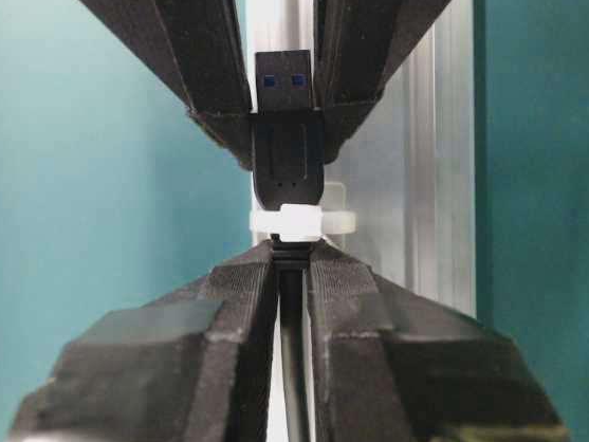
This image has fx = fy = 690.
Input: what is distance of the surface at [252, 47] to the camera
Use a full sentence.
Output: The distance between the lens and the surface at [252, 47] is 208 mm.
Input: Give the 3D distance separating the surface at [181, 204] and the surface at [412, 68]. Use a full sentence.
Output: The direct distance between the surface at [181, 204] and the surface at [412, 68] works out to 84 mm.
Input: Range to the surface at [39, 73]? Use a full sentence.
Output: From where the picture was taken, the surface at [39, 73] is about 222 mm away.
